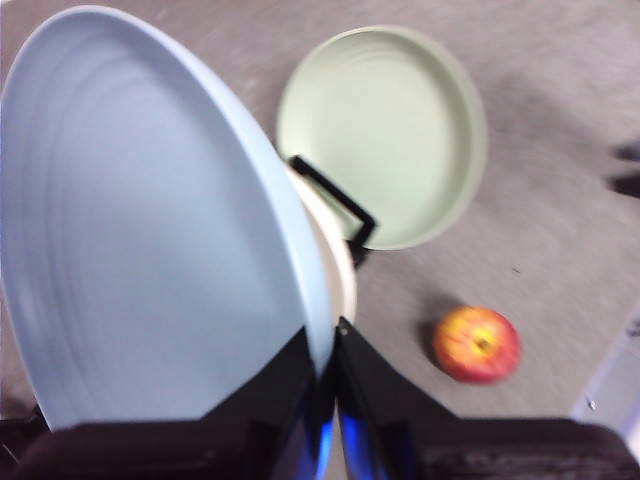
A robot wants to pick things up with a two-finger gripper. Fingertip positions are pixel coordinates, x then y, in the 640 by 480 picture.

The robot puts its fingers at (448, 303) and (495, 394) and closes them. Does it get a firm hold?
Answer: Yes

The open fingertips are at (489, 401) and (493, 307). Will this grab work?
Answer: Yes

